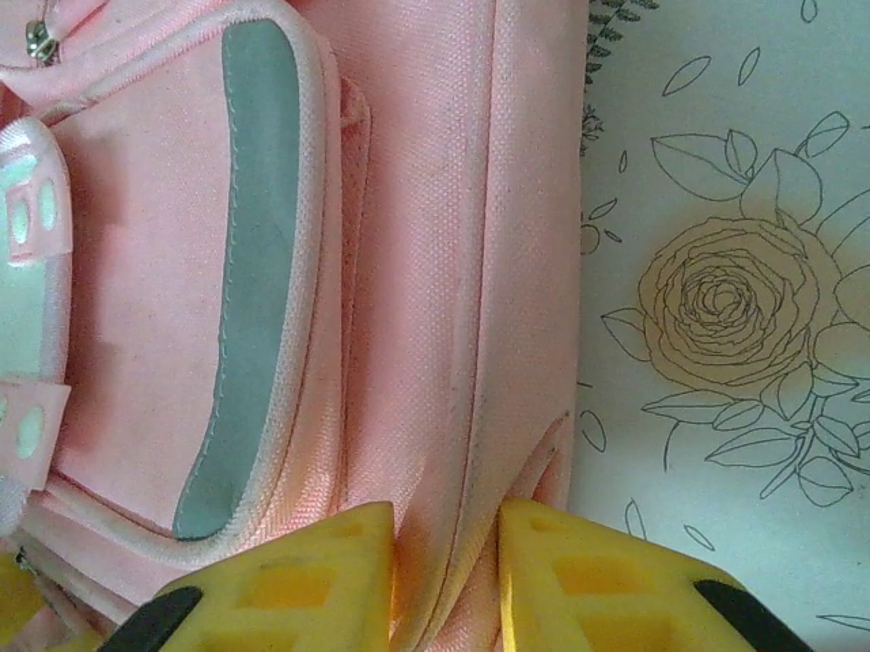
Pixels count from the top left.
Lateral avoidance of the grey strip seen at x=253, y=272: which direction should the gripper move?
right
What horizontal direction, left or right, takes the grey strip seen at x=253, y=272 to the printed rose seen at x=734, y=299 in this picture?
right
i'm wondering: would 10 cm forward leave the fingertips short of the printed rose seen at x=734, y=299?
nope
With this view, which vertical direction should the gripper go to line up with the grey strip seen at x=253, y=272?
up
